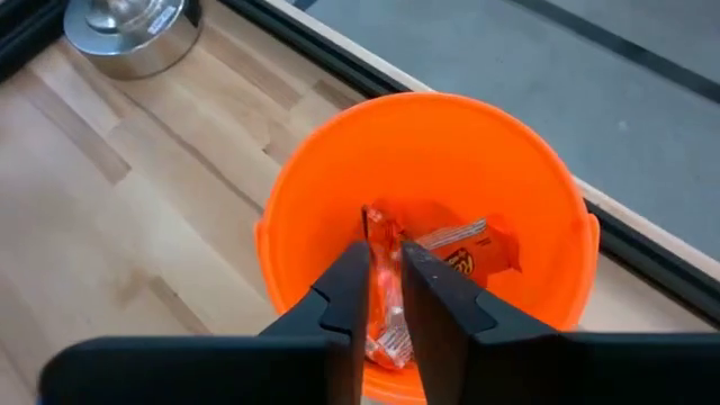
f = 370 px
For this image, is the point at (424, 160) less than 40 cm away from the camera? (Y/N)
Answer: Y
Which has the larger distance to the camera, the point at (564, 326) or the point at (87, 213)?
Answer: the point at (87, 213)
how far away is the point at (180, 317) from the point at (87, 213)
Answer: 13.6 cm
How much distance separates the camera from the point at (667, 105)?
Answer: 109.5 cm
